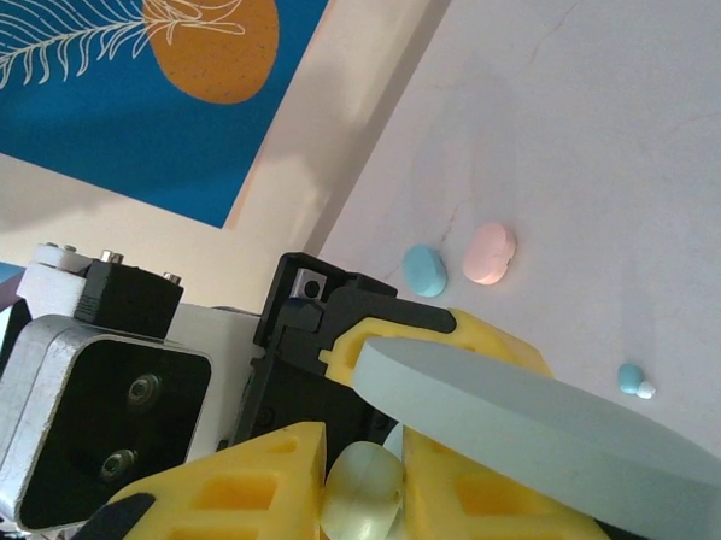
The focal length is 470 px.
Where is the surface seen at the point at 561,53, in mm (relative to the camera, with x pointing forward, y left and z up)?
(474, -202, 218)

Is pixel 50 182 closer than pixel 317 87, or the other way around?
pixel 50 182

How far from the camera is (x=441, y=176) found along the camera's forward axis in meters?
0.551

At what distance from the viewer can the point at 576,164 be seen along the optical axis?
0.429 meters

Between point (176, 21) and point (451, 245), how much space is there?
397 millimetres

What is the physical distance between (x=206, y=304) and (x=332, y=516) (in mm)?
654

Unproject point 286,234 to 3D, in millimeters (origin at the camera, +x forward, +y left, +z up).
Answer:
(718, 113, 54)

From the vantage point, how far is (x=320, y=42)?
61.9 cm

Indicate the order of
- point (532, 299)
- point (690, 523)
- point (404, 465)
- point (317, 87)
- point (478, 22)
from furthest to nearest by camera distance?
1. point (317, 87)
2. point (478, 22)
3. point (532, 299)
4. point (404, 465)
5. point (690, 523)

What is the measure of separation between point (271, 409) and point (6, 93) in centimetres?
52.7

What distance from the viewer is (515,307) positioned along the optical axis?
0.436 m

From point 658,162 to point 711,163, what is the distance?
3.6cm

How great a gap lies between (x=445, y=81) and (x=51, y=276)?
558 mm

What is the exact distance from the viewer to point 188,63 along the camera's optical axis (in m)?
0.551

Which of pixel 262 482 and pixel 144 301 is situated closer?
pixel 262 482

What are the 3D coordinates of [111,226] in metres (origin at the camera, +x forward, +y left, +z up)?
(0.585, 0.311, 0.055)

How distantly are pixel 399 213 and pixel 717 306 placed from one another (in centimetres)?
34.3

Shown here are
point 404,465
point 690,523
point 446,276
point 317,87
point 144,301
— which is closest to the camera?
point 690,523

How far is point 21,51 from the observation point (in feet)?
1.545

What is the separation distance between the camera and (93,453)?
9.9 cm

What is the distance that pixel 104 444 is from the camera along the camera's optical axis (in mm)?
101

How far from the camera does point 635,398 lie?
0.344 m
